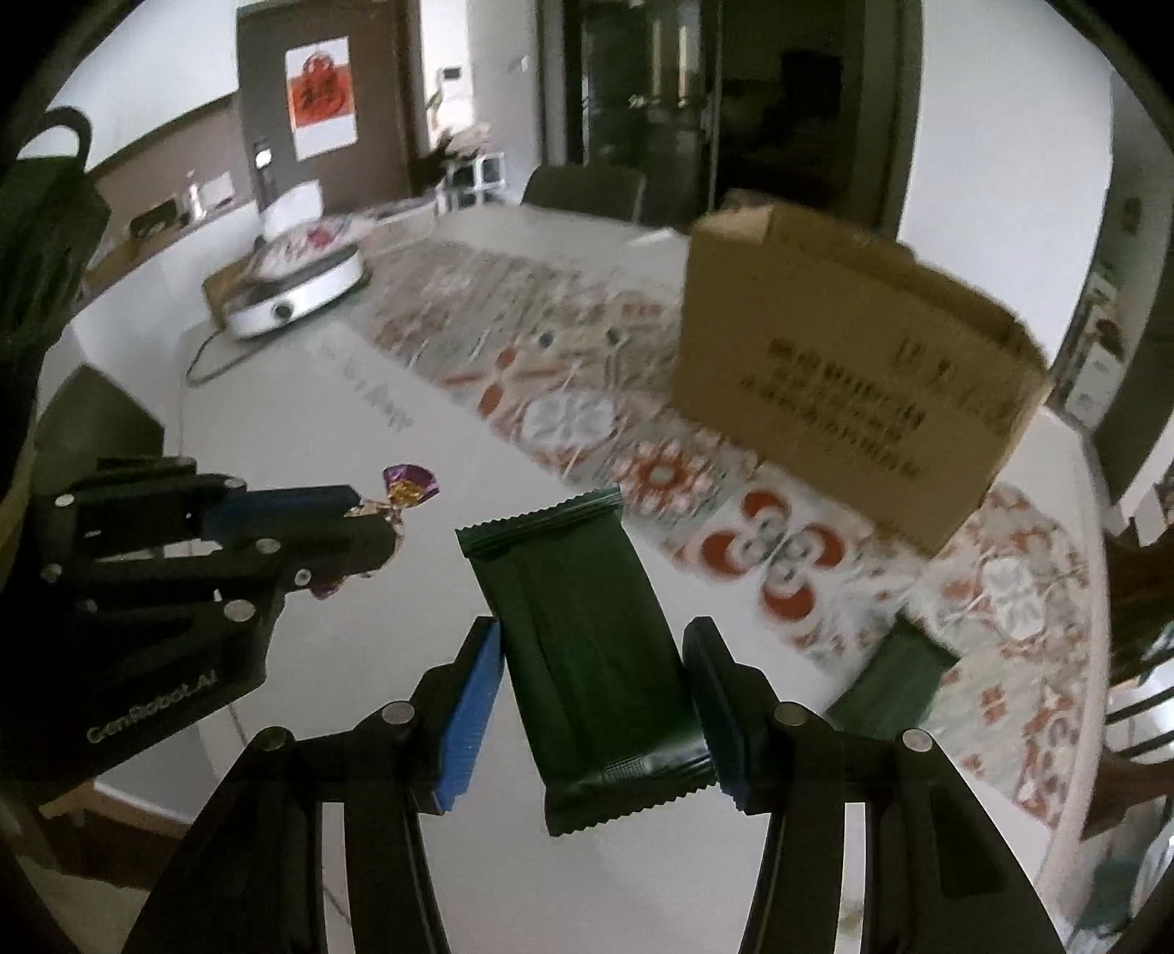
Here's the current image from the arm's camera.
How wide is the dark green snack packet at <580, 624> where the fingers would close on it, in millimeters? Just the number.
41
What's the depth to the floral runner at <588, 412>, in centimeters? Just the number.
34.8
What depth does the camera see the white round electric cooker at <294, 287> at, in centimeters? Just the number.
47.9
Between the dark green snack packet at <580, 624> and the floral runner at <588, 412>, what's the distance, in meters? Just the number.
0.259
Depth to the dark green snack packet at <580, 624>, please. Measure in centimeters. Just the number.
11.0
